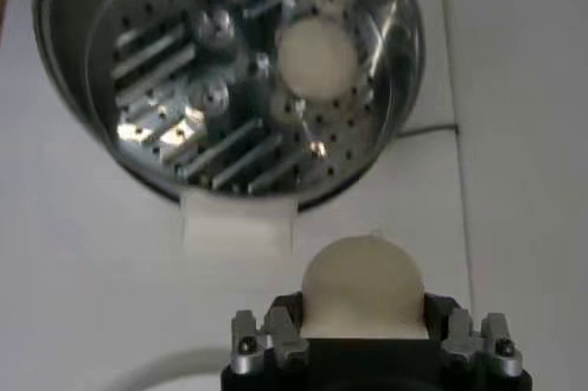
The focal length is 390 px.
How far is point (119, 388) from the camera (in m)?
0.419
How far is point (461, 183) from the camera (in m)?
0.560
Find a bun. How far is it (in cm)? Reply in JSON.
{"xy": [359, 287], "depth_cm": 21.2}
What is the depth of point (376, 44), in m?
0.396
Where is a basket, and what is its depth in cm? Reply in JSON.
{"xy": [228, 91], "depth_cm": 36.7}
